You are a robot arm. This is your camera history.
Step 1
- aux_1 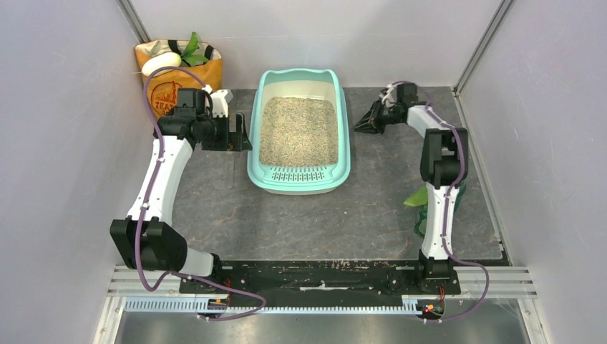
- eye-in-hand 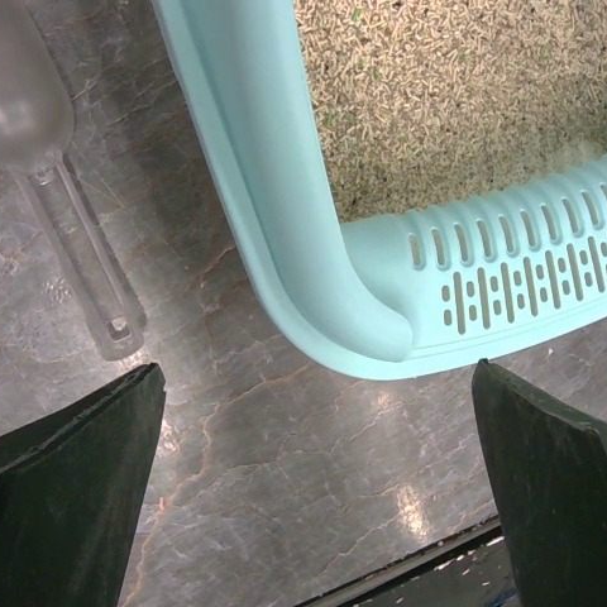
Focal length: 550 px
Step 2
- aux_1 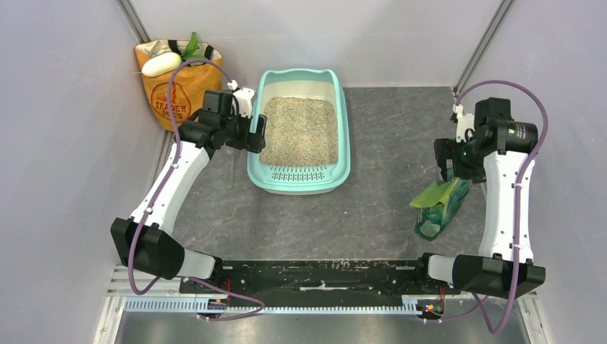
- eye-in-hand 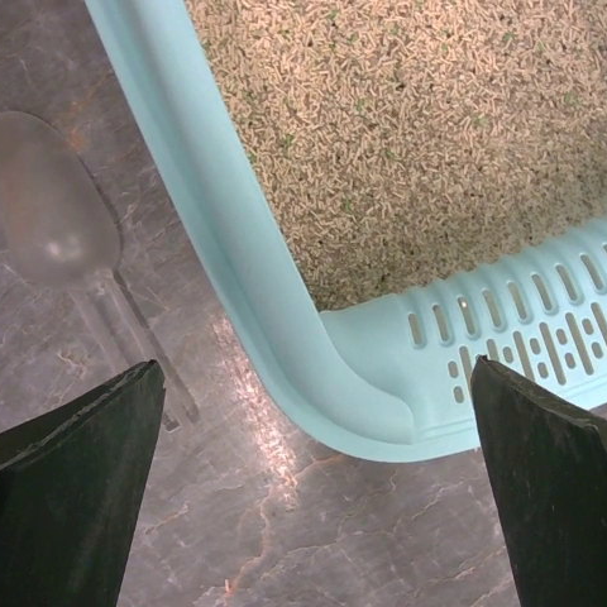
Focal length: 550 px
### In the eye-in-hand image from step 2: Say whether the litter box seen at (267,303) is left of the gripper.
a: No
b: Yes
b

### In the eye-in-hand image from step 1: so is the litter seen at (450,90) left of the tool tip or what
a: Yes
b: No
b

